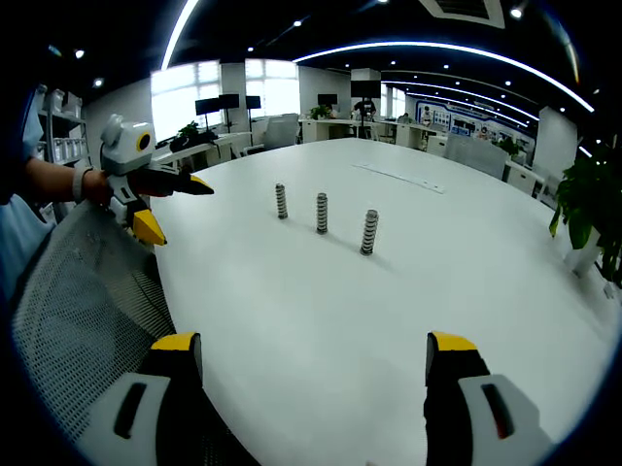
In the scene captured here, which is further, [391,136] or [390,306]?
[391,136]

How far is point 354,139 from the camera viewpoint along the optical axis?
110.3 centimetres

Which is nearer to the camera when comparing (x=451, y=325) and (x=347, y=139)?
(x=451, y=325)

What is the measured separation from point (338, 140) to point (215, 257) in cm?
104.4

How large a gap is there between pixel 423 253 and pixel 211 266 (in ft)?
0.947

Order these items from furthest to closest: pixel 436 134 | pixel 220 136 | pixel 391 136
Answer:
pixel 391 136 > pixel 436 134 > pixel 220 136

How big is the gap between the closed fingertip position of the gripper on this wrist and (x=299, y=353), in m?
0.049

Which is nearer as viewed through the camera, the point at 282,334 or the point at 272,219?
the point at 282,334

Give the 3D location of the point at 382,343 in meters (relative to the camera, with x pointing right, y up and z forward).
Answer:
(0.060, -0.093, 0.158)

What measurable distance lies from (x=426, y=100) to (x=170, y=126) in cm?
805.2

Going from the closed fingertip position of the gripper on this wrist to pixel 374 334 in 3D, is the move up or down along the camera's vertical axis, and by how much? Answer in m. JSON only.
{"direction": "down", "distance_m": 0.025}

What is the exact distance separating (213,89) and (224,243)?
4998mm

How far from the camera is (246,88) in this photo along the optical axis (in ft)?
12.146

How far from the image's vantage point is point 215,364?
139 mm

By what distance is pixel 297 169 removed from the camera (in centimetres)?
57.9

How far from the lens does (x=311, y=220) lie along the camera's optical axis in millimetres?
331

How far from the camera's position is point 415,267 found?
0.770 ft

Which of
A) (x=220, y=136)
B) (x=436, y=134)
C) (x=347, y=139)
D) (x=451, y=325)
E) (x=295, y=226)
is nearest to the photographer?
(x=451, y=325)

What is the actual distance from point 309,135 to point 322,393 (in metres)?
4.385

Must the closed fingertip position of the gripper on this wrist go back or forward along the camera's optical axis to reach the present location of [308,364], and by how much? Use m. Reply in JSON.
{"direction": "forward", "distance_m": 0.020}

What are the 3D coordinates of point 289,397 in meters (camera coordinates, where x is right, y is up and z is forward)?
(-0.020, -0.122, 0.121)

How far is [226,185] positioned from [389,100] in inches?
305.64

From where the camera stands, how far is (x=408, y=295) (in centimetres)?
19.9

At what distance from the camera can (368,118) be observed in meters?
3.895

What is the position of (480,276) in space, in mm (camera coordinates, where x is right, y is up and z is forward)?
(228, -51, 209)

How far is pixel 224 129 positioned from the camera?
12.910 feet

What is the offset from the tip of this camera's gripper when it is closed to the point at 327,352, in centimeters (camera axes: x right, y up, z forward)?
(0.6, -3.5, 2.9)
